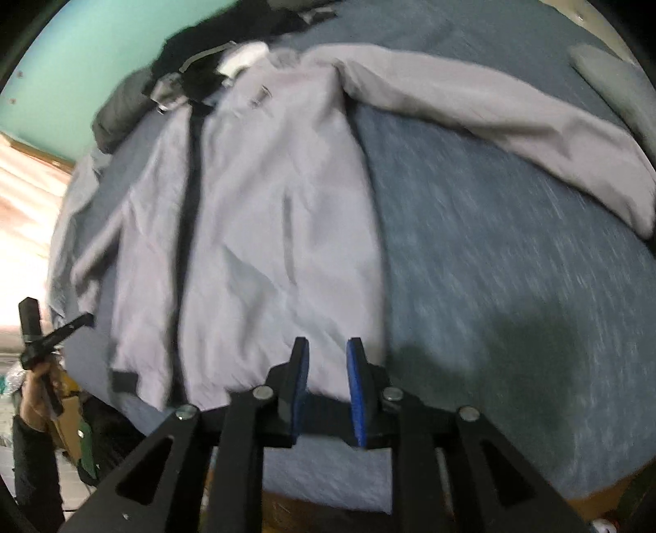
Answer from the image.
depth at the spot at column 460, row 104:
0.169 m
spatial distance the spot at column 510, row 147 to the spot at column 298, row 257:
0.232 m
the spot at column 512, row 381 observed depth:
0.136 m
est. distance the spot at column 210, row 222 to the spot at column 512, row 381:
0.362 m
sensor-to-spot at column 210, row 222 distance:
0.303 m
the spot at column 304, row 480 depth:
0.180 m
